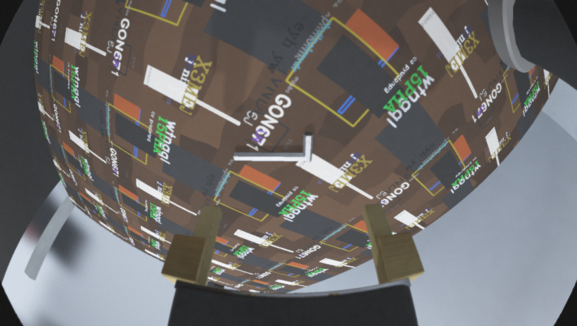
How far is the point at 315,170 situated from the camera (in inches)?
6.66

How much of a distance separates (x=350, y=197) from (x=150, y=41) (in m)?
0.229

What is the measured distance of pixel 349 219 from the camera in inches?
8.41

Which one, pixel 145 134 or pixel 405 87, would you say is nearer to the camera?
pixel 405 87

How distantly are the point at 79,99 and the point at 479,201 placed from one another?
0.766 meters

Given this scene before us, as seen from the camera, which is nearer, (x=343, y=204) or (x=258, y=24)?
(x=258, y=24)

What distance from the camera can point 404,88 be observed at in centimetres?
11.8

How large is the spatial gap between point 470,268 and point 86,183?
2.702 feet

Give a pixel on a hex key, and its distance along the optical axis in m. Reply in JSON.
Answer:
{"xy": [281, 155], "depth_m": 0.154}

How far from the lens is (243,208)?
0.209 meters

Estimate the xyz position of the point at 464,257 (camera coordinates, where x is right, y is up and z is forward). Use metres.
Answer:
(0.419, -0.224, 0.286)

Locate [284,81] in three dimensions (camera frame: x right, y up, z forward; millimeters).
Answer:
(-3, 55, 122)

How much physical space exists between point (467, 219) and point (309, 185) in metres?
0.468

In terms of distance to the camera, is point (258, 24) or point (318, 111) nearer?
point (258, 24)

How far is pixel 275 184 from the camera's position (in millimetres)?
182

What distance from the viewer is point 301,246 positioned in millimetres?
258

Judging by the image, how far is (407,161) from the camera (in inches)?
6.24

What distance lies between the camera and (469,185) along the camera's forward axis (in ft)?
0.575
